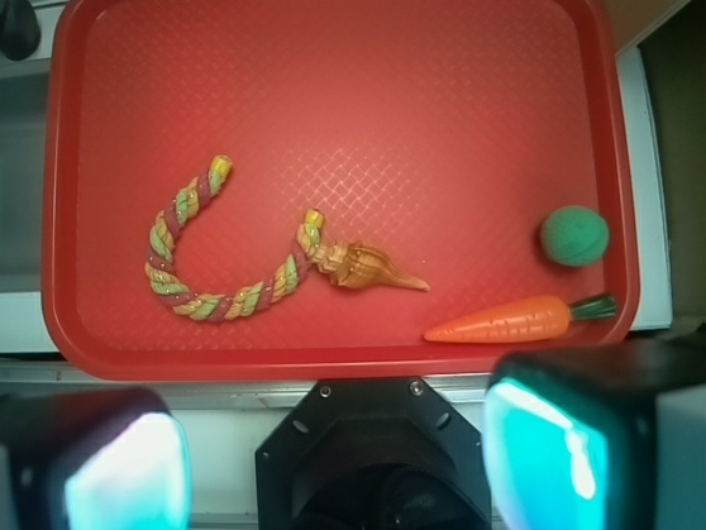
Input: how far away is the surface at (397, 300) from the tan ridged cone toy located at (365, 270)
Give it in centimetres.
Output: 3.5
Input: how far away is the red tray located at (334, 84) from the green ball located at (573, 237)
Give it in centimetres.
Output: 20.7
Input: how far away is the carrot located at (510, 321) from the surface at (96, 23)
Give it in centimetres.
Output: 38.9
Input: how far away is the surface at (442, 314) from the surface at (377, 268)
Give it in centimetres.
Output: 5.8
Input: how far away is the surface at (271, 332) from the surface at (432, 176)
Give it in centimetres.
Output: 16.4
